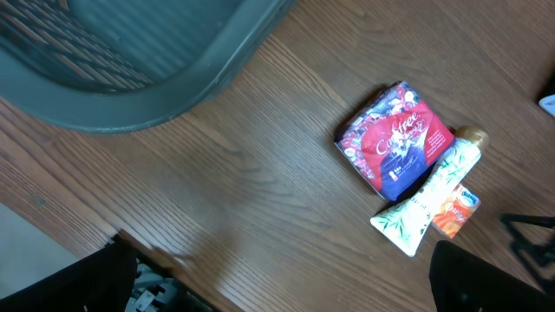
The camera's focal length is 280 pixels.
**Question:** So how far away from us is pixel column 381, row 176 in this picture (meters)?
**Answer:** About 0.377 m from the camera.

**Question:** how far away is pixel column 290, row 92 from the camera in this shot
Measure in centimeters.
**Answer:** The depth is 41.8 cm.

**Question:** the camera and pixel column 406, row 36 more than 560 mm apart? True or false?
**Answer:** false

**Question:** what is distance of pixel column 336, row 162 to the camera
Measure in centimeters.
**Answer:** Somewhere near 43.1 cm.

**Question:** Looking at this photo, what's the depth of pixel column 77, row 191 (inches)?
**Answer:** Maybe 15.3 in.

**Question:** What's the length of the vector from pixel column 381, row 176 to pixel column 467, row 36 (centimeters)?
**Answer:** Just about 28.5 cm.

